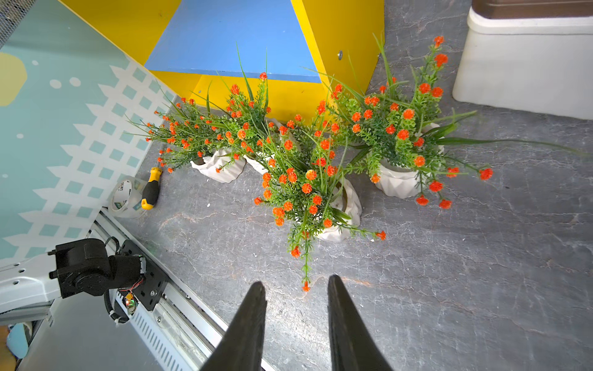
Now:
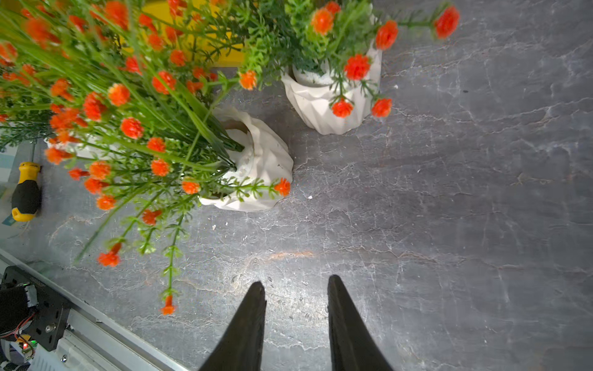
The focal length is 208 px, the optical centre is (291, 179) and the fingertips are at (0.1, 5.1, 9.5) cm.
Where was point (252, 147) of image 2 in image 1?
[344, 199]
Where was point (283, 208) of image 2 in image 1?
[349, 244]
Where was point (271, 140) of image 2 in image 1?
[355, 196]
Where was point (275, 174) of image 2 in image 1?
[354, 219]
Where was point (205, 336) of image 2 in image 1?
[274, 329]
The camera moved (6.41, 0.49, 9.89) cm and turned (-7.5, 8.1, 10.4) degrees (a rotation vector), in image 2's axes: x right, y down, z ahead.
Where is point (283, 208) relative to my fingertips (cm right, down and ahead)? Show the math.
In image 1: (349, 244)
Lens distortion: small
Corrected for the turn = (349, 244) rotated by (7.5, -8.1, -10.4) degrees = (325, 206)
Disparity in x = 325 − 283 = 42 px
Pixels from centre = 325 − 291 = 34 px
Depth = (focal length × move right − pixels from centre × move ahead) ÷ disparity = (208 × 6.41 − 34 × 9.89) ÷ 42 = (1333.28 − 336.26) ÷ 42 = 997.02 ÷ 42 = 23.7 cm
Right of the camera ≈ -0.9 cm
Down from the camera ≈ 3.1 cm
Offset = (right, down, depth) − fingertips = (-0.9, 3.1, 23.7) − (0.1, 5.1, 9.5) = (-1.0, -2.0, 14.2) cm
Between the fingers? no
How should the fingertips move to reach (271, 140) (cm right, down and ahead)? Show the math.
In image 1: (355, 196)
Lens distortion: small
Corrected for the turn = (355, 196) rotated by (7.5, -8.1, -10.4) degrees = (324, 160)
Disparity in x = 324 − 271 = 53 px
Pixels from centre = 324 − 291 = 33 px
Depth = (focal length × move right − pixels from centre × move ahead) ÷ disparity = (208 × 6.41 − 33 × 9.89) ÷ 53 = (1333.28 − 326.37) ÷ 53 = 1006.91 ÷ 53 = 19.0 cm
Right of the camera ≈ -1.8 cm
Down from the camera ≈ -3.3 cm
Offset = (right, down, depth) − fingertips = (-1.8, -3.3, 19.0) − (0.1, 5.1, 9.5) = (-1.9, -8.4, 9.5) cm
Between the fingers? no
